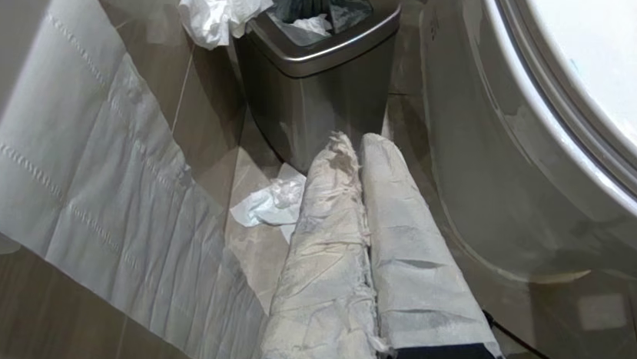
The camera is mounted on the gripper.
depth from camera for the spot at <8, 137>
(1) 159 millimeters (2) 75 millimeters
1
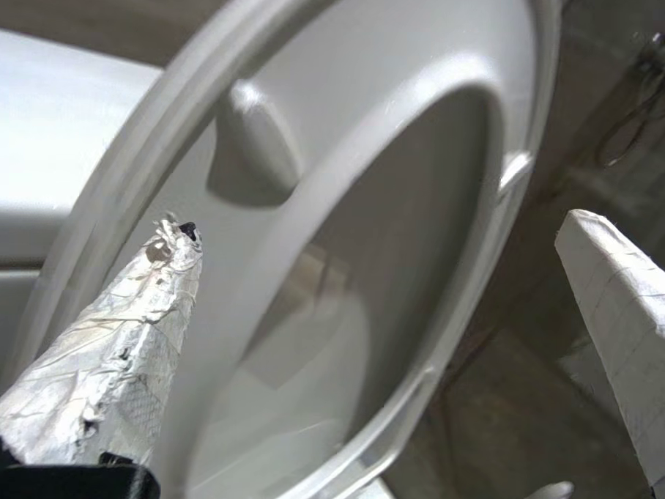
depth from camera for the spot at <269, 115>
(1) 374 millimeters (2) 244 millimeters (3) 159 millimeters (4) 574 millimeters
3
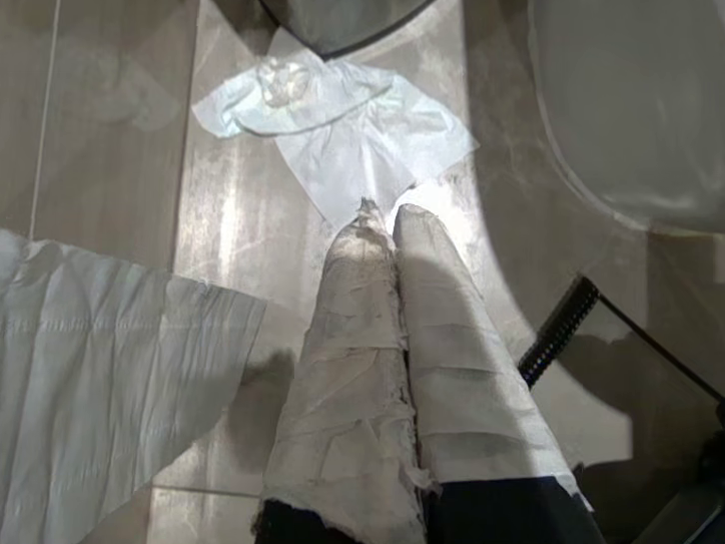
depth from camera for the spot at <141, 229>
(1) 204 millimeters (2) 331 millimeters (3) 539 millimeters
3
